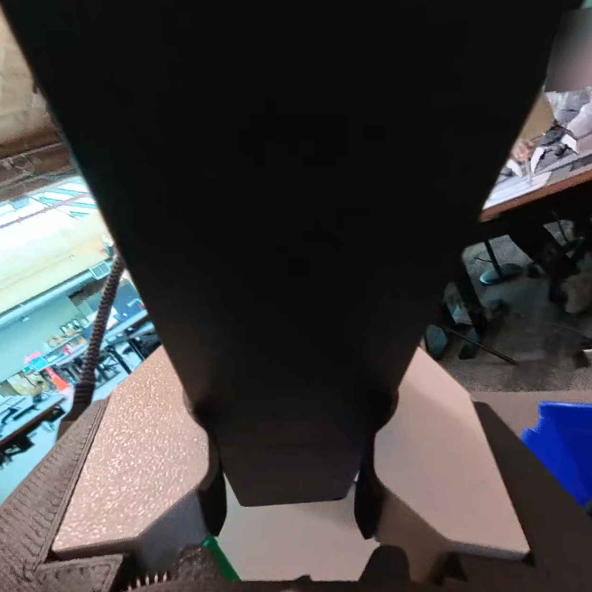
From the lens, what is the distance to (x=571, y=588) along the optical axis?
5.0 centimetres

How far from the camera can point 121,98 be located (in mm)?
42

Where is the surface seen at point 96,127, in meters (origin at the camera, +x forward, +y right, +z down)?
(0.043, -0.021, -0.017)

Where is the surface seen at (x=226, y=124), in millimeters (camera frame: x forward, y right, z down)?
(44, -8, -18)

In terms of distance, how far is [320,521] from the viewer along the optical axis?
1.495 feet

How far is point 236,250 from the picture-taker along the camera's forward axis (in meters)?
0.06

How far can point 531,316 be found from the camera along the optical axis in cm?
198.9

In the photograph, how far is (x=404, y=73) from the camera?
4.1 cm

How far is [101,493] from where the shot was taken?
0.208 feet

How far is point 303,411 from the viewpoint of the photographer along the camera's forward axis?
0.09 m

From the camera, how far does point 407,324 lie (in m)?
0.07
